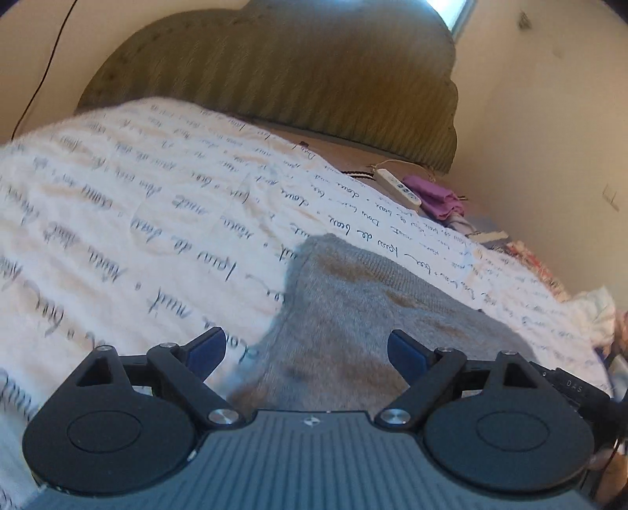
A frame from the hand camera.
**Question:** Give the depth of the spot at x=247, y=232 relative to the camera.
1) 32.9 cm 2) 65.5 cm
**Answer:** 1)

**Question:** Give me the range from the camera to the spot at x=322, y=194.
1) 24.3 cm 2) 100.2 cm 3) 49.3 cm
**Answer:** 3)

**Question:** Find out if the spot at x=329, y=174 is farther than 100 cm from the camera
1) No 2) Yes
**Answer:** 1)

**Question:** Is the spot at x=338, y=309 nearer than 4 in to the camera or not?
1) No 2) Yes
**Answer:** 1)

